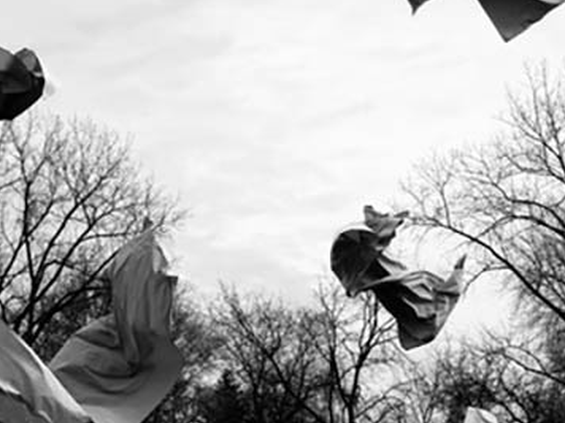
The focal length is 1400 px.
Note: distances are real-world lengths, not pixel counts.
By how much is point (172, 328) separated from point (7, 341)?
4.46ft

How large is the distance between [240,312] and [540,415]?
15571 millimetres

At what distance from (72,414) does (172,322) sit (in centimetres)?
129

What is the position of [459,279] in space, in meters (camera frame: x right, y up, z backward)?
(1.34, -0.52, -10.65)

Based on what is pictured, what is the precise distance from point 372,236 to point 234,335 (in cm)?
4108

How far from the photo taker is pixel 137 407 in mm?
8685

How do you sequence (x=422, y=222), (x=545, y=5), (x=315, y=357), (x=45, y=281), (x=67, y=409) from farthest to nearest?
(x=315, y=357), (x=45, y=281), (x=422, y=222), (x=67, y=409), (x=545, y=5)

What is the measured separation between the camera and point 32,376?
310 inches

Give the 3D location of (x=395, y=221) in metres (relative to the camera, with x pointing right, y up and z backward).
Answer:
(0.82, -0.07, -10.20)

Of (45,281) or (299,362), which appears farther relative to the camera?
(299,362)

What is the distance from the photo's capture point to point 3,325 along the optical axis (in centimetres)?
817

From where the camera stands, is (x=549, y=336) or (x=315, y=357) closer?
(x=549, y=336)

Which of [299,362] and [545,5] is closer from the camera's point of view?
[545,5]

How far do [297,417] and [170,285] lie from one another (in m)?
39.6

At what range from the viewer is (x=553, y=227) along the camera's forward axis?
36.9 m

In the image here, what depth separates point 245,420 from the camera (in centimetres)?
4150

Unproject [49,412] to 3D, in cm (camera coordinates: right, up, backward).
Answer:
(-132, -114, -790)

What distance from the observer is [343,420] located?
48304 mm

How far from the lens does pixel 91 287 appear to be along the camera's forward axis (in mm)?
40382

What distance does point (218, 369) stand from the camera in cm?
5051

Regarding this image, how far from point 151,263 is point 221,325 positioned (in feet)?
139

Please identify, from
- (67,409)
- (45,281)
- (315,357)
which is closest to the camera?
(67,409)

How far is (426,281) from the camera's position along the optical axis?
10.5 m
